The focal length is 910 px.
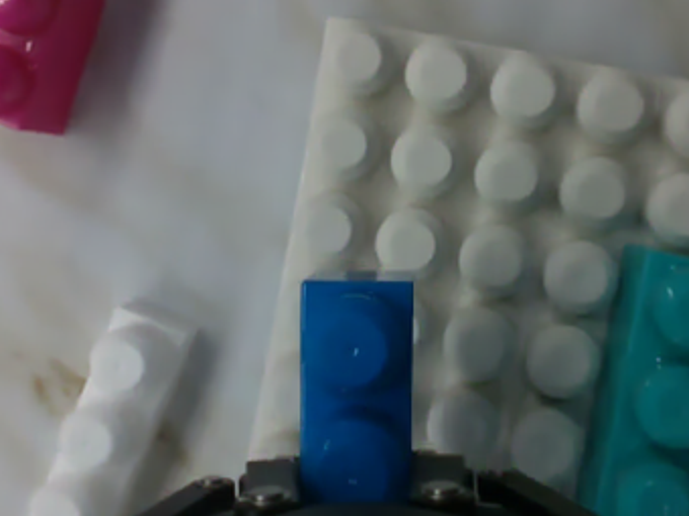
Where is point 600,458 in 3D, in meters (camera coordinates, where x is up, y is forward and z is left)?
(-0.071, 0.326, -0.091)

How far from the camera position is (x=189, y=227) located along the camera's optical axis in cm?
38.6

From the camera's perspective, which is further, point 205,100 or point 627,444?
point 205,100

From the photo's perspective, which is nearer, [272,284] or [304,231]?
[304,231]

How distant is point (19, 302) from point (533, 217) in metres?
0.219

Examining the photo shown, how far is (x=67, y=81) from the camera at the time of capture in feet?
1.225

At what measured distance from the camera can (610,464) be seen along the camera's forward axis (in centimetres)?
32.1

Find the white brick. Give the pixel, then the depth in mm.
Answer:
(112,430), 357 mm

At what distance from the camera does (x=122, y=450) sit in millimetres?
362

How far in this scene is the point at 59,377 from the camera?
1.303 ft

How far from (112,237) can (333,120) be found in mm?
116

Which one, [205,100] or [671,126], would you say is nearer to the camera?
[671,126]

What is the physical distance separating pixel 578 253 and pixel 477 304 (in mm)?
42

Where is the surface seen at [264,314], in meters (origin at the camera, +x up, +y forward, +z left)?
(-0.024, 0.386, 0.034)

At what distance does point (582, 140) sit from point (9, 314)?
248mm

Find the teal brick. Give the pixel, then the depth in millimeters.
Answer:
(659, 393), 303 millimeters

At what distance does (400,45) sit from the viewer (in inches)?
13.31

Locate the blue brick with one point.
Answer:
(355,393)

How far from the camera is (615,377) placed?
0.325 meters

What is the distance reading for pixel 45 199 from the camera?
1.282ft
